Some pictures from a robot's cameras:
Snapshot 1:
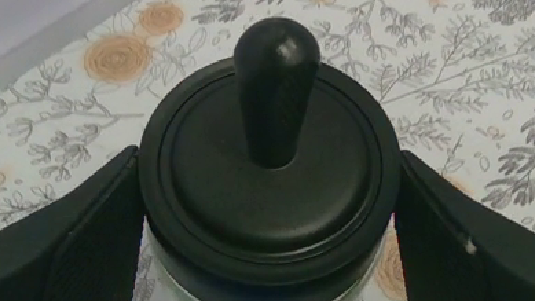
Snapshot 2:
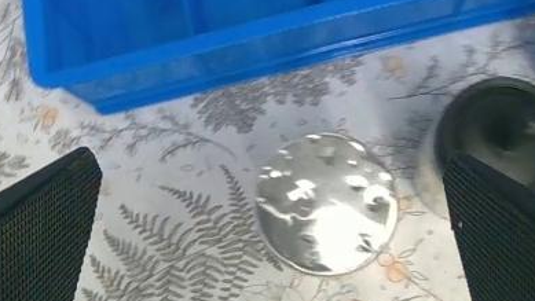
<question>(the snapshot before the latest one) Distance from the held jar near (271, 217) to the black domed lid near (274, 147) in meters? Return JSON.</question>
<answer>{"estimate_m": 0.015}</answer>
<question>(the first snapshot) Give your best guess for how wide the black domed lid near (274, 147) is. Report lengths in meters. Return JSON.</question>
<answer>{"estimate_m": 0.061}</answer>
